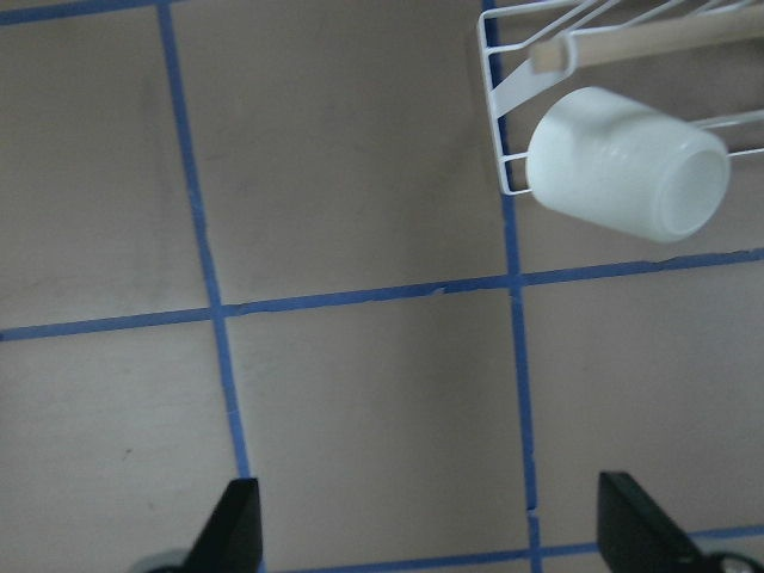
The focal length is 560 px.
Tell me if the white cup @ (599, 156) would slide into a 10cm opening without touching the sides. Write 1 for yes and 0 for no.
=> 1
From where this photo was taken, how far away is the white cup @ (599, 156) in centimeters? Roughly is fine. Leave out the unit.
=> 28
